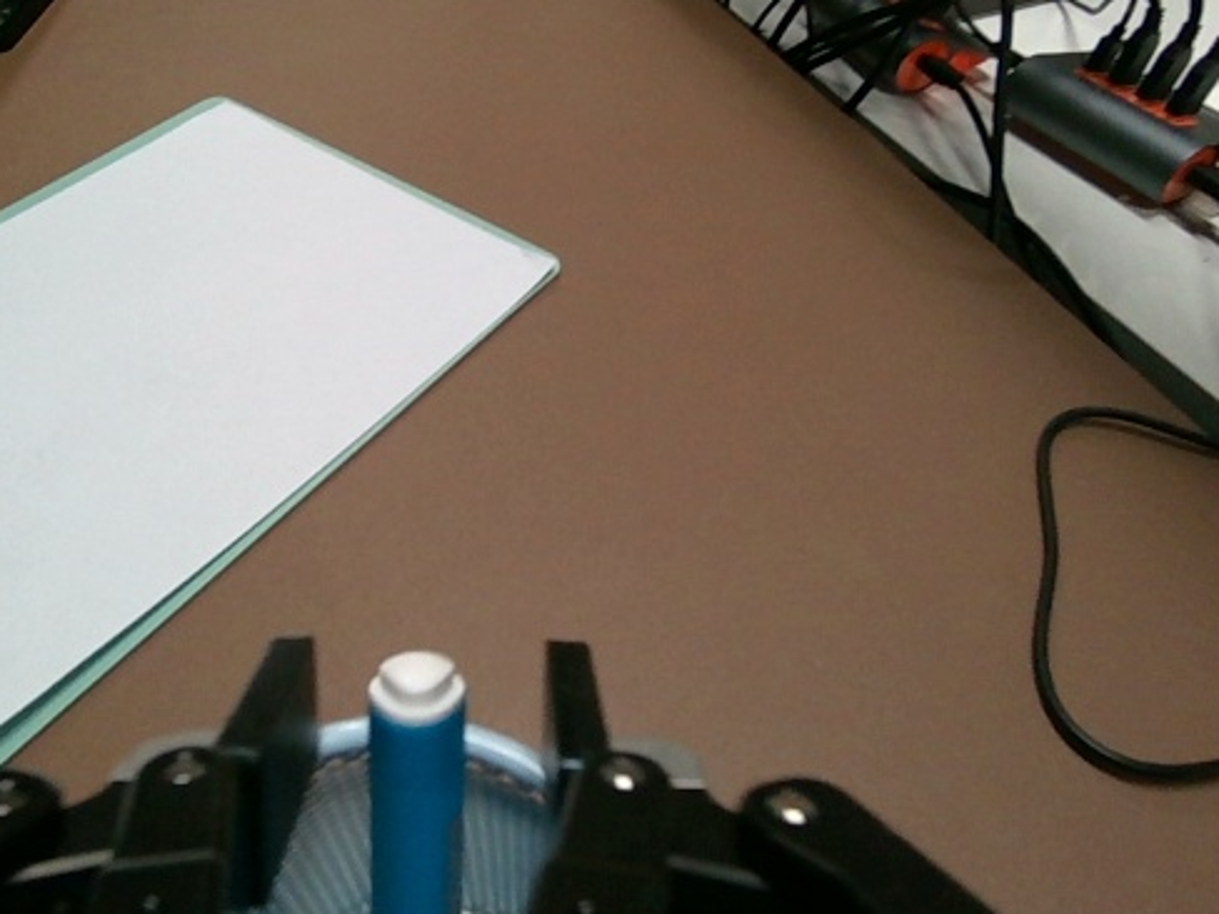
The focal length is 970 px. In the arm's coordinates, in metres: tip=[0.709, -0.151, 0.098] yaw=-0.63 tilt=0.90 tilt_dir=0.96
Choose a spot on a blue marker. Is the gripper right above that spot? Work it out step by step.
Blue marker: at (413, 792)
Spot straight below the gripper: (434, 698)
Gap right in the image ≈ -0.002 m
Gap up in the image ≈ -0.020 m
Image right, in the arm's axes = (cos(yaw), sin(yaw)) = (cos(-0.63), sin(-0.63)) = (0.808, -0.589)
Image up, in the arm's axes = (-sin(yaw), cos(yaw)) = (0.589, 0.808)
Move = gap right × image right + gap up × image up = -0.002 × (0.808, -0.589) + (-0.020) × (0.589, 0.808) = (-0.013, -0.015) m
Target = tip + move = (0.709, -0.151) + (-0.013, -0.015) = (0.696, -0.166) m
Distance to move = √((-0.013)² + (-0.015)²) = 0.01985 m
Lined up (within 0.02 m)? 0.01985 < 0.02, so yes
